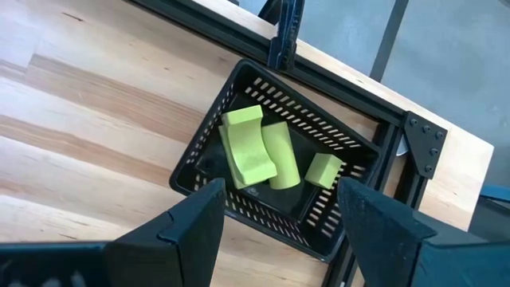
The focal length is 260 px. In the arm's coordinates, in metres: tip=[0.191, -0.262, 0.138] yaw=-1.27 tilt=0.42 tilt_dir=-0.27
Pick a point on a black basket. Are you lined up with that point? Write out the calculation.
Black basket: pixel (292, 214)
Going straight down, the gripper lands at: (240, 165)
Gap right in the picture ~ 0.062 m
Gap up in the picture ~ -0.055 m
Picture right, in the arm's axes = (cos(yaw), sin(yaw)) = (cos(-1.27), sin(-1.27)) = (0.296, -0.955)
Picture up, in the arm's axes = (-sin(yaw), cos(yaw)) = (0.955, 0.296)
Move = gap right * picture right + gap up * picture up = 0.062 * (0.296, -0.955) + (-0.055) * (0.955, 0.296) = (-0.034, -0.075) m
New position = tip + move = (0.191, -0.262) + (-0.034, -0.075) = (0.157, -0.337) m
Distance to move = sqrt((-0.034)**2 + (-0.075)**2) = 0.082 m
Lined up (within 0.02 m)? 0.082 >= 0.02, so no
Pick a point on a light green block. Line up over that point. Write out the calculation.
Light green block: pixel (324, 167)
Going straight down, the gripper lands at: (240, 165)
Gap right in the picture ~ 0.085 m
Gap up in the picture ~ -0.005 m
Picture right, in the arm's axes = (cos(yaw), sin(yaw)) = (cos(-1.27), sin(-1.27)) = (0.296, -0.955)
Picture up, in the arm's axes = (-sin(yaw), cos(yaw)) = (0.955, 0.296)
Move = gap right * picture right + gap up * picture up = 0.085 * (0.296, -0.955) + (-0.005) * (0.955, 0.296) = (0.020, -0.083) m
New position = tip + move = (0.191, -0.262) + (0.020, -0.083) = (0.211, -0.345) m
Distance to move = sqrt(0.020**2 + (-0.083)**2) = 0.085 m
Lined up already (within 0.02 m)? 0.085 >= 0.02, so no
